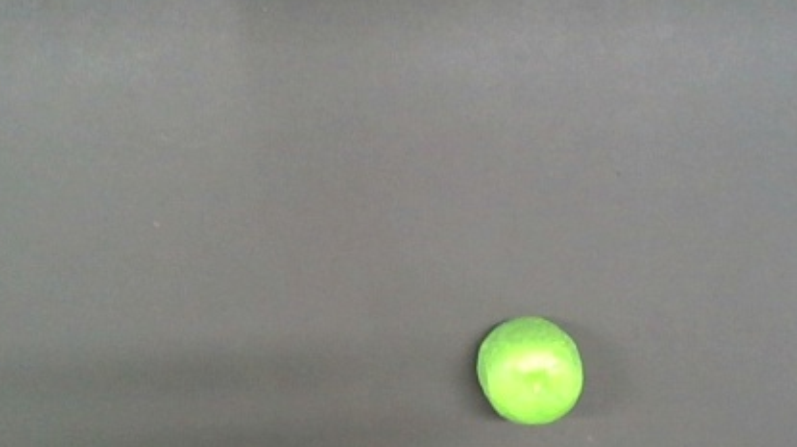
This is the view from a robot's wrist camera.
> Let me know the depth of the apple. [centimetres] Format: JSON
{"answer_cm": 50.2}
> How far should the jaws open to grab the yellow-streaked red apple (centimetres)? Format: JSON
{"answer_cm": null}
